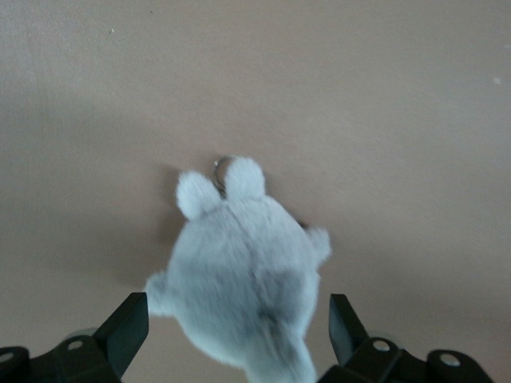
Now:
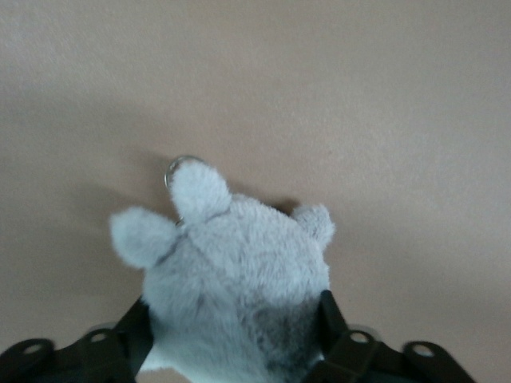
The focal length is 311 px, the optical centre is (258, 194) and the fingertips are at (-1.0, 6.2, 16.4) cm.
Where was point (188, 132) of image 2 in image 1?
[209, 154]
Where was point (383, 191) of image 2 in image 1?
[369, 205]
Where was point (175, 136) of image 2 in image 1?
[198, 157]
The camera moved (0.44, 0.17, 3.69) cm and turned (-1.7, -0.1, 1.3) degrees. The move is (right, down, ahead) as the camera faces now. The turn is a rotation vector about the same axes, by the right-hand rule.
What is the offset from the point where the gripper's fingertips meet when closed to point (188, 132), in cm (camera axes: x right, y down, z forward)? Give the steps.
In image 1: (209, 154)
Lens distortion: small
Corrected for the turn = (209, 154) rotated by (1.7, 0.1, -1.3) degrees = (208, 146)
Parallax in x = 208 - 188 = 20 px
Pixels from centre = 208 - 258 = -50 px
Depth = (focal length × move right - pixels from centre × move ahead) / parallax = (311 × 0.44 - (-50) × 3.69) / 20 = (136.84 - (-184.5)) / 20 = 321.34 / 20 = 16.1 cm
Right of the camera = (x - centre x) × depth / focal length = (188 - 258) × 16.1 / 311 = -3.6 cm
Down from the camera = (y - centre y) × depth / focal length = (132 - 194) × 16.1 / 311 = -3.2 cm
Offset = (right, down, depth) - fingertips = (-3.6, -3.2, 16.1) - (-1.0, 6.2, 16.4) = (-2.6, -9.4, -0.3) cm
Between the fingers? no
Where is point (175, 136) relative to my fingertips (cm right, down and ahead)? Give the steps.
In image 1: (198, 157)
Lens distortion: small
Corrected for the turn = (198, 157) rotated by (1.7, 0.1, -1.3) degrees = (197, 149)
Parallax in x = 197 - 175 = 22 px
Pixels from centre = 197 - 258 = -61 px
Depth = (focal length × move right - pixels from centre × move ahead) / parallax = (311 × 0.44 - (-61) × 3.69) / 22 = (136.84 - (-225.09)) / 22 = 361.93 / 22 = 16.5 cm
Right of the camera = (x - centre x) × depth / focal length = (175 - 258) × 16.5 / 311 = -4.4 cm
Down from the camera = (y - centre y) × depth / focal length = (136 - 194) × 16.5 / 311 = -3.1 cm
Offset = (right, down, depth) - fingertips = (-4.4, -3.1, 16.5) - (-1.0, 6.2, 16.4) = (-3.4, -9.3, 0.1) cm
Between the fingers? no
